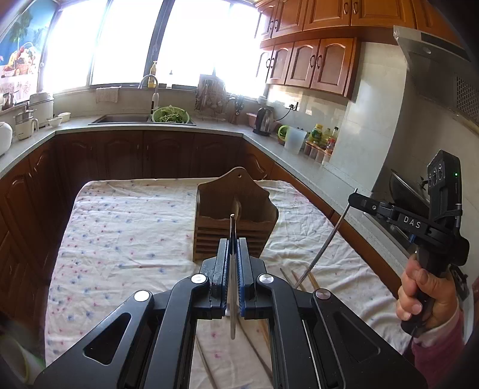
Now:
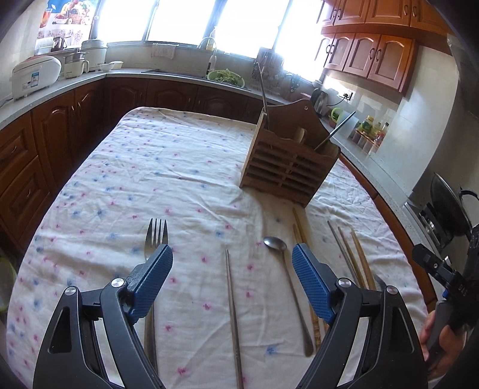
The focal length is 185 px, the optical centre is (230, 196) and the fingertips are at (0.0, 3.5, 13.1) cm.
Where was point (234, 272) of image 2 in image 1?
[202, 341]
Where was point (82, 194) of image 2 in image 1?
[67, 298]
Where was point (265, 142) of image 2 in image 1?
[204, 226]
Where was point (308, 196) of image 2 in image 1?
[257, 253]
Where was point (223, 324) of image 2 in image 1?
[203, 379]
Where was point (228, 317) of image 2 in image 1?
[205, 374]
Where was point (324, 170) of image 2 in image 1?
[266, 233]
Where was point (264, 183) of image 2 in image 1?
[213, 254]
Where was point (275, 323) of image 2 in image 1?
[242, 371]
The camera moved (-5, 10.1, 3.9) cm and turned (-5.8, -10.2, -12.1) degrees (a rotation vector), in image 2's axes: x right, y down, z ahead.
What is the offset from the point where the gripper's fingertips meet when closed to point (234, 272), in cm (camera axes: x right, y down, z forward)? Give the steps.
Same point in image 1: (202, 341)
Lens distortion: too large to triangulate
Estimated depth ≈ 20.7 cm
Right of the camera ≈ 0.5 cm
Down from the camera ≈ 9.0 cm
Offset = (right, down, depth) - fingertips = (0.5, 9.0, 20.7) - (0.0, 3.5, 13.1) = (0.5, 5.5, 7.6) cm
Between the fingers? no
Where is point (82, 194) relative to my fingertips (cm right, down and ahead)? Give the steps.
Same point in image 1: (67, 298)
Lens distortion: too large to triangulate
Estimated depth ≈ 21.6 cm
Right of the camera ≈ -22.6 cm
Down from the camera ≈ -0.3 cm
Offset = (right, down, depth) - fingertips = (-22.6, -0.3, 21.6) - (0.0, 3.5, 13.1) = (-22.6, -3.8, 8.5) cm
Between the fingers? no
